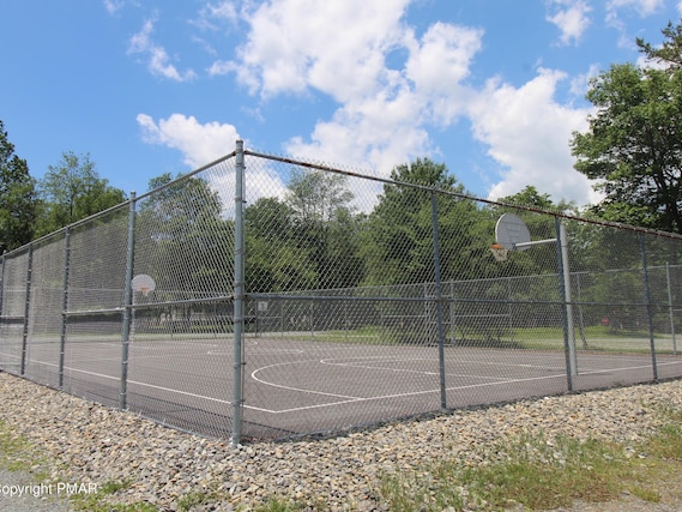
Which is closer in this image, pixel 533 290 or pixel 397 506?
pixel 397 506

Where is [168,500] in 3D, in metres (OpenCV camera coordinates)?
(-1.32, 1.87, 3.94)

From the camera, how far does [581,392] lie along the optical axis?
8.64 metres

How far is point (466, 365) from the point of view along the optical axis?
43.2ft

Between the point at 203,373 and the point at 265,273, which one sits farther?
the point at 203,373

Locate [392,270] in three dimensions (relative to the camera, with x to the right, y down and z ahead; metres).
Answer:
(0.75, 0.21, 7.65)

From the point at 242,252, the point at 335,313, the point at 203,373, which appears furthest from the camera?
the point at 203,373

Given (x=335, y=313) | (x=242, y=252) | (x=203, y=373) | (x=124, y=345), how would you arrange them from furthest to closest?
(x=203, y=373)
(x=335, y=313)
(x=124, y=345)
(x=242, y=252)

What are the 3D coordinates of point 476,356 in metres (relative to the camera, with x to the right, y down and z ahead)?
(3.49, 2.59, 13.52)

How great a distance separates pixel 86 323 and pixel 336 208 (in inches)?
238

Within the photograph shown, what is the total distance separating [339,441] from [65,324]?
592cm

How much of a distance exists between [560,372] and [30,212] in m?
53.3

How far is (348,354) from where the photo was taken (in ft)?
31.9

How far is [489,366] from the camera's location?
12.9 metres

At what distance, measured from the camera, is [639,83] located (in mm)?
20345

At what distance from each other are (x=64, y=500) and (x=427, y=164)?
3518 cm

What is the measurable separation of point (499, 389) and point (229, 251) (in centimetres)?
610

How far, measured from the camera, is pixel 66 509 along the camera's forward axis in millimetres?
3941

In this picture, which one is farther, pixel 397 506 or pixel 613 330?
pixel 613 330

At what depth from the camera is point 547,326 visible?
10797mm

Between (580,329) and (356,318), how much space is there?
843 centimetres

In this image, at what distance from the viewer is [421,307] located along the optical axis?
954 centimetres

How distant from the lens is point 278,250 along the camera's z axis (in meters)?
5.71
